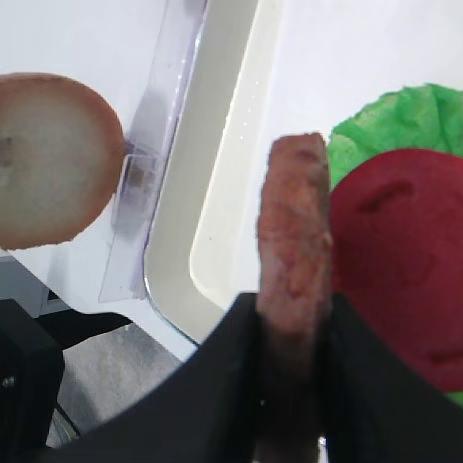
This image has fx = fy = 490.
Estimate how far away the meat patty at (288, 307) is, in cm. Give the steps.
Real size ≈ 1.6 cm
Opposite edges: (257, 307), (330, 307)
Apparent size = 330 − 257 = 73 px
Distance = focal length × real size / apparent size = 490 × 1.6 / 73 = 10.7 cm
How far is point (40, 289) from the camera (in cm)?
103.1
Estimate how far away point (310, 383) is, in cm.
10.2
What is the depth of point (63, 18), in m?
0.343
